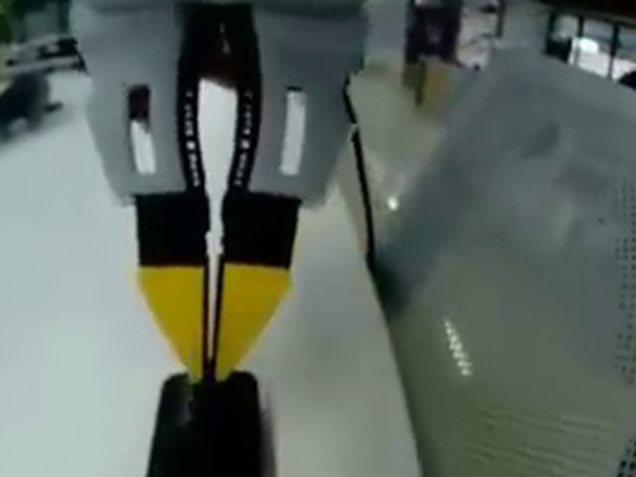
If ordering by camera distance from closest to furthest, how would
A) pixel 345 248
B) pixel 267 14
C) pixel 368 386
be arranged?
pixel 267 14, pixel 368 386, pixel 345 248

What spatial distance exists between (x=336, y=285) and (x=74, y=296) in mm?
147

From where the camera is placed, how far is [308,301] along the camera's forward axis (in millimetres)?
258

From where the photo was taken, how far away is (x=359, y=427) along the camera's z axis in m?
0.183

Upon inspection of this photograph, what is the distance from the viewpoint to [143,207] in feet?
0.465

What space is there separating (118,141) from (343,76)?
2.74 inches

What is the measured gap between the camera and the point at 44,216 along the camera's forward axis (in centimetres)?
34.2

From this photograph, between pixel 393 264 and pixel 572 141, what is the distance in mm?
133

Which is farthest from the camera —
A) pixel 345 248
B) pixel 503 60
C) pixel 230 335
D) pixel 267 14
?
pixel 345 248

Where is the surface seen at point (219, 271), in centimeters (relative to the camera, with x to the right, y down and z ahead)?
(-3.3, 1.1, 15.9)

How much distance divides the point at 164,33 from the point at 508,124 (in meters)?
0.194

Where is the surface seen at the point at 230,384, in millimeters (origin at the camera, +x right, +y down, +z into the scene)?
(-30, 51, 162)

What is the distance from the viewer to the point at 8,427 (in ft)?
0.516

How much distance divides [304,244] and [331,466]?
17.3 cm

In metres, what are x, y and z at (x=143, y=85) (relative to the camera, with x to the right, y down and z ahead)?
(-0.047, -0.048, 0.134)

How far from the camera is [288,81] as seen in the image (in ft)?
0.470

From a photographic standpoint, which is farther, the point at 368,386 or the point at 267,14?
the point at 368,386

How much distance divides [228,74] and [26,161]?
0.422 metres

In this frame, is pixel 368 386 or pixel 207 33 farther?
pixel 368 386

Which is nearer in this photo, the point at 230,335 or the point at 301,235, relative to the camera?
the point at 230,335

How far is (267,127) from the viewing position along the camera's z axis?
0.146m

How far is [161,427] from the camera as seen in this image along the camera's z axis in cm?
14.4

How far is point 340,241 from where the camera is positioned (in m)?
0.325
